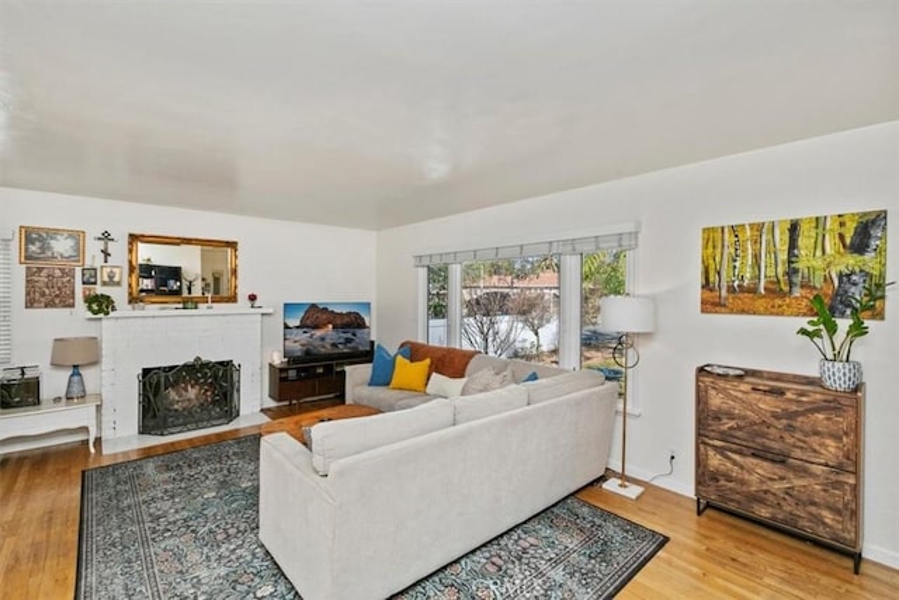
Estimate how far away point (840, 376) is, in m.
2.39
